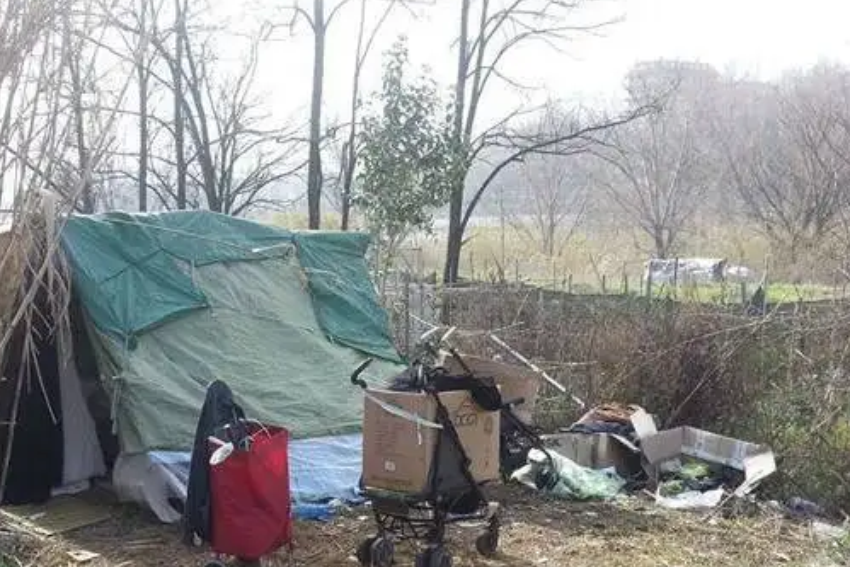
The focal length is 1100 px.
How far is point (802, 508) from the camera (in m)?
6.738
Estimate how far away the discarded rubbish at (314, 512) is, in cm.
663.3
